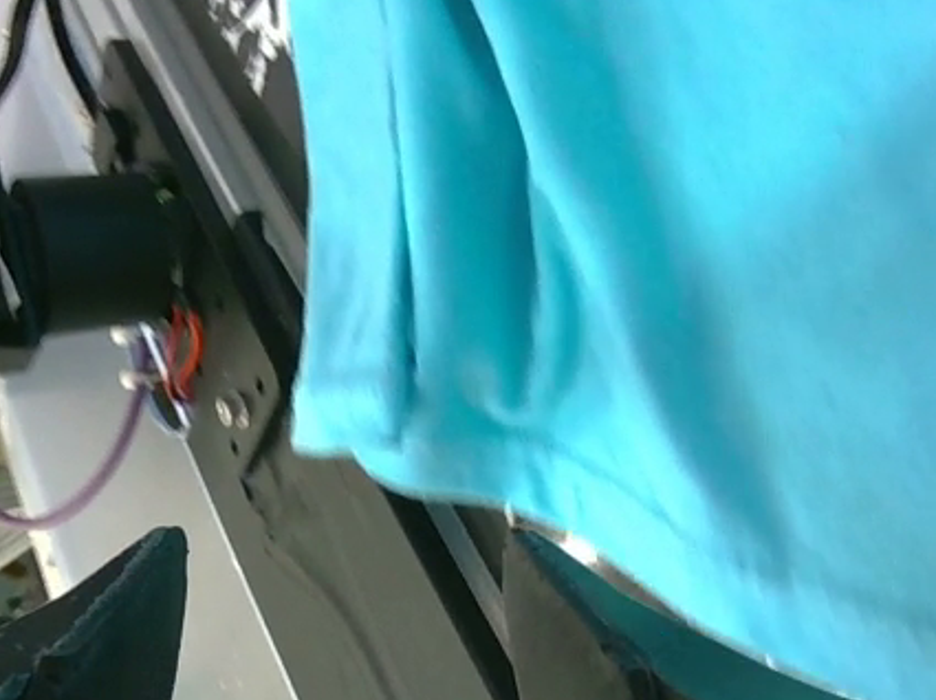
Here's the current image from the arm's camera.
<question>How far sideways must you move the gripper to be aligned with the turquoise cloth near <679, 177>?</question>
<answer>Estimate: 2.5 inches to the right.</answer>
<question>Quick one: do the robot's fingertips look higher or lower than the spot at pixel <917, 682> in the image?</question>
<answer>In the image, the robot's fingertips appear higher than the spot at pixel <917, 682>.</answer>
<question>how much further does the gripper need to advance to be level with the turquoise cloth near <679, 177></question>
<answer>Still 2.4 inches.</answer>
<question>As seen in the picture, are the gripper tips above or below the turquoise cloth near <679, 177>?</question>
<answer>The gripper tips appear below the turquoise cloth near <679, 177> in the picture.</answer>
